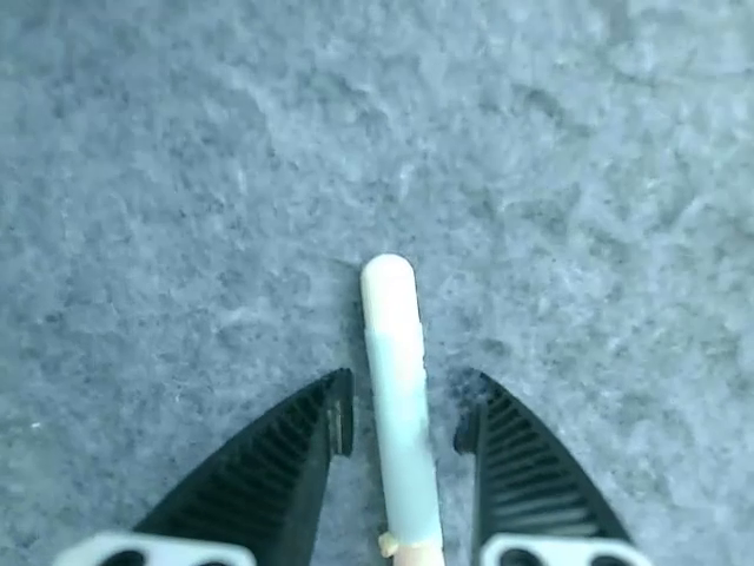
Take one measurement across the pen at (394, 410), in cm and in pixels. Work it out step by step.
True span ≈ 1.1 cm
Endpoints: (375, 412), (426, 408)
Apparent span = √((426 - 375)² + (412 - 408)²) = 51 px
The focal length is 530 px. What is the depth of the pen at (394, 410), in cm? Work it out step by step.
Distance = focal length · true span / apparent span = 530 · 1.1 / 51 = 11.4 cm
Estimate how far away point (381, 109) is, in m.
0.109
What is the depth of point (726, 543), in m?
0.129
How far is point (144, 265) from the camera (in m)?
0.116
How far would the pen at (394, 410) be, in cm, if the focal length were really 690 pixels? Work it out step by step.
Distance = focal length · true span / apparent span = 690 · 1.1 / 51 = 14.9 cm
